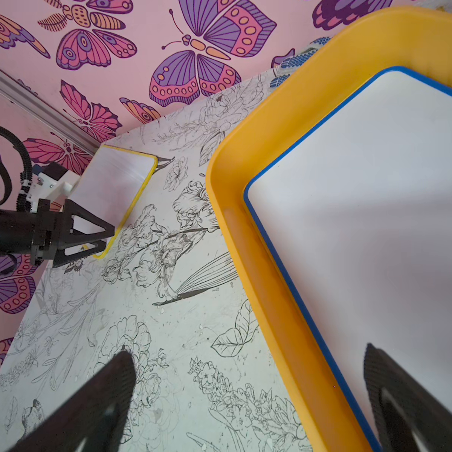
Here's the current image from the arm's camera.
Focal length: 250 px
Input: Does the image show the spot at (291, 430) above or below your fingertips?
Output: Below
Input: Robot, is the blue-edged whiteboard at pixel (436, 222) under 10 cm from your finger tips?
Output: No
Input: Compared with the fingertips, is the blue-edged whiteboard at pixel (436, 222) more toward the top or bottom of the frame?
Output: Top
